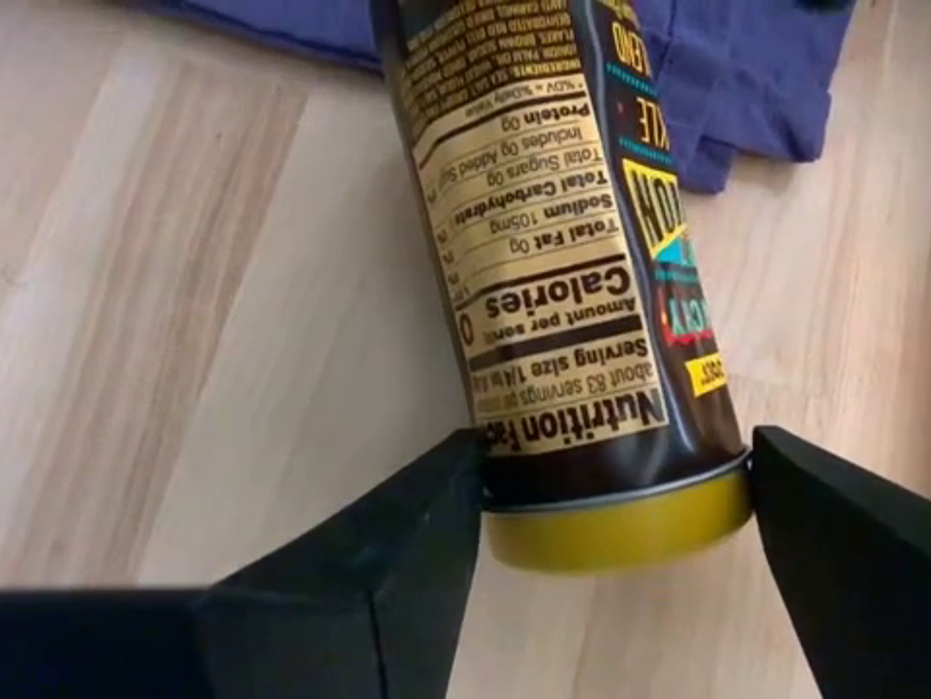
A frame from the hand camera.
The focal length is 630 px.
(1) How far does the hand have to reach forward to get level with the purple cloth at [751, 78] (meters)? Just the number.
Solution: 0.057
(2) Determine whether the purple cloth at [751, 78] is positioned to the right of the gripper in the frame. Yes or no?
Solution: Yes.
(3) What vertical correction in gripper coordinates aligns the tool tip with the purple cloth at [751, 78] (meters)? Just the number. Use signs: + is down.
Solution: -0.063
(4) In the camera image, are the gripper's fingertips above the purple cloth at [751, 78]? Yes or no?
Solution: No.
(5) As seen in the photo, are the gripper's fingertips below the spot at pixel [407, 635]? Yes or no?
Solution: No.
